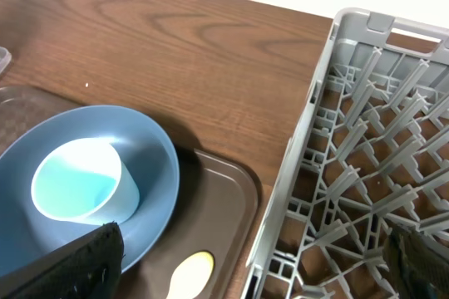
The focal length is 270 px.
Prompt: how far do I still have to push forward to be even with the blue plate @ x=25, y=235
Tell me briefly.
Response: 147 mm.

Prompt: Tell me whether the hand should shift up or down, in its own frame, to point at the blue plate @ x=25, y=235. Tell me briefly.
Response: It's down in the gripper's frame.

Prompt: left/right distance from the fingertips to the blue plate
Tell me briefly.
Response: Something like 241 mm left.

